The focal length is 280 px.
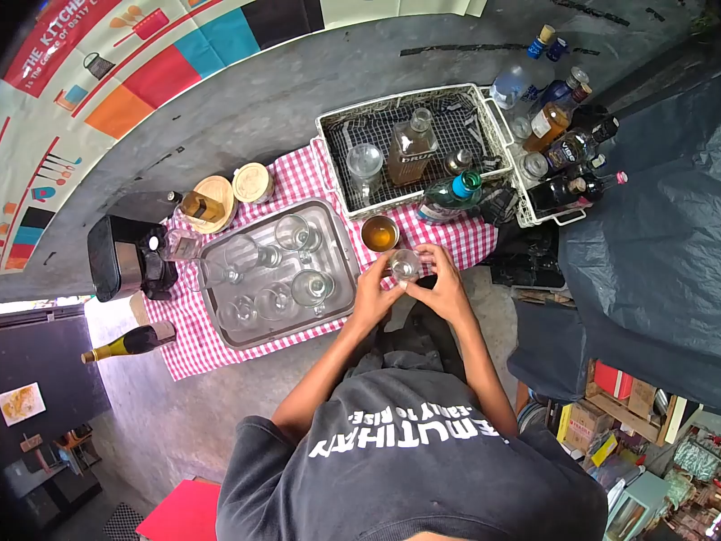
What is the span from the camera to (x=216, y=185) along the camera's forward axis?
0.65m

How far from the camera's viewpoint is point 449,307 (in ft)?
1.34

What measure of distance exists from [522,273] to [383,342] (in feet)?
2.35

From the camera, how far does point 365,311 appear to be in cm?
45.8

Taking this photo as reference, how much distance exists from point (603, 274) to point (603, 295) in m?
0.06

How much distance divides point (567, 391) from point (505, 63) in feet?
3.83

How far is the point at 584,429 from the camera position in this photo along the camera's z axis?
709mm

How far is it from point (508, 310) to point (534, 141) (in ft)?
3.40

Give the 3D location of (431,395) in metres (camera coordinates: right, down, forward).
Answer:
(0.088, 0.160, 0.320)

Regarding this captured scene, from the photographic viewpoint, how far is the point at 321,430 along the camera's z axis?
302mm

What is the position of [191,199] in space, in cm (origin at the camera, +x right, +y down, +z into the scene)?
(-37.6, -15.5, 51.9)

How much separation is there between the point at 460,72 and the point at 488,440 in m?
0.71

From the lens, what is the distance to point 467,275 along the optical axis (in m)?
1.34

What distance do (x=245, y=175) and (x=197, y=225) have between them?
0.19m

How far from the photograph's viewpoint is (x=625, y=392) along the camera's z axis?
0.55m

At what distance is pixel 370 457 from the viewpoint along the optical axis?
21.6 centimetres

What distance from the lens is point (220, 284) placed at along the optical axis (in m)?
0.68

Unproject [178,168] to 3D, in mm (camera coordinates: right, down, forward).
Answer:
(-445, -244, 532)
